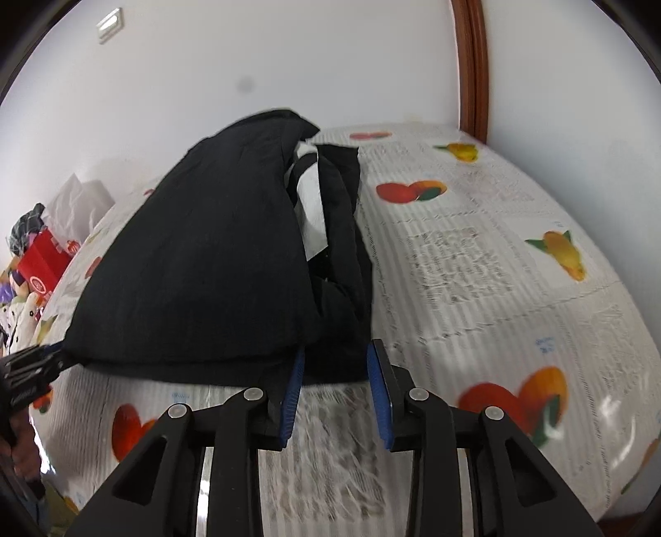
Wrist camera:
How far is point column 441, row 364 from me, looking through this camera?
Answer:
130 millimetres
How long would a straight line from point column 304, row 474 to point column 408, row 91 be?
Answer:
655 millimetres
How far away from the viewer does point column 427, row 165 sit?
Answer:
302 millimetres
